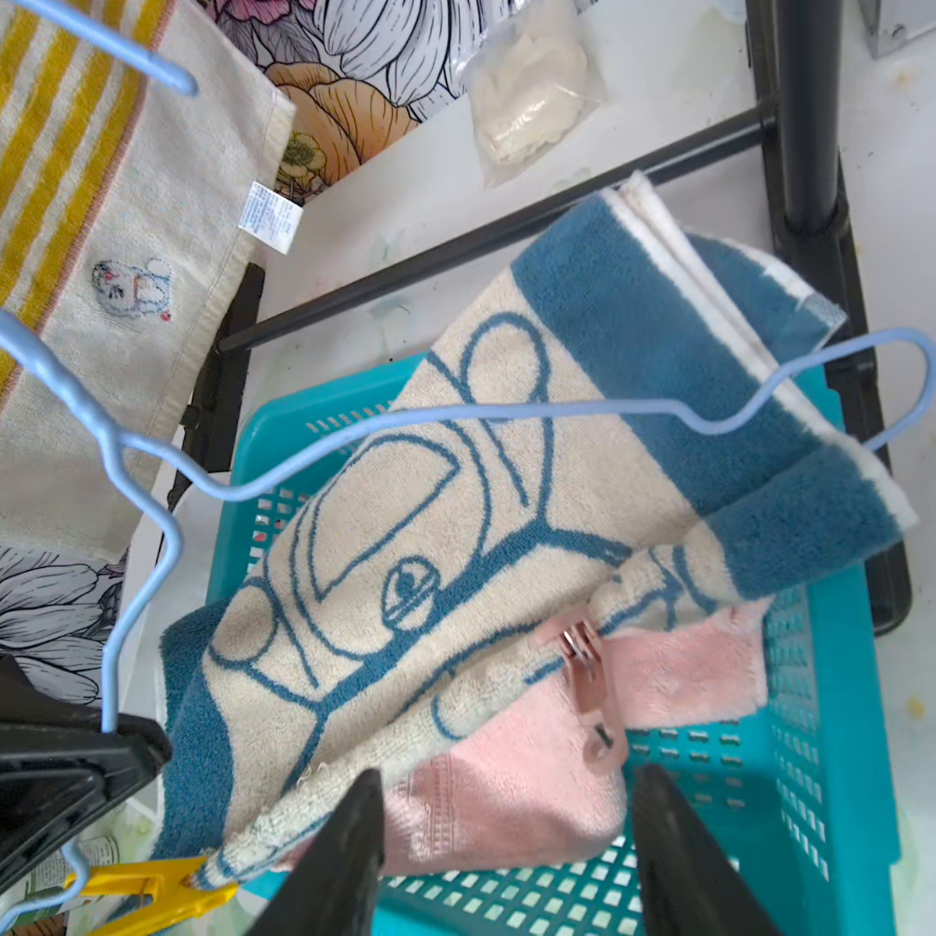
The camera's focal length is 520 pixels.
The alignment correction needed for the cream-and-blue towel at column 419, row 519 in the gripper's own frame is 4.6 cm left and 4.4 cm down.
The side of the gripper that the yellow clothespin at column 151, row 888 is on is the left.
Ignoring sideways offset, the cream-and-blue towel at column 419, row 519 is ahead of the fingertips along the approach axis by 16.8 cm.
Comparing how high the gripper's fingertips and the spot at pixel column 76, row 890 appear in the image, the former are higher.
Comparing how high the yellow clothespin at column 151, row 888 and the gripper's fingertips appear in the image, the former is lower.
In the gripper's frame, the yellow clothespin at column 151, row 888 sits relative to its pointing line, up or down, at 12.5 cm down.
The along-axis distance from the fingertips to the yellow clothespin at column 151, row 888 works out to 5.0 cm.
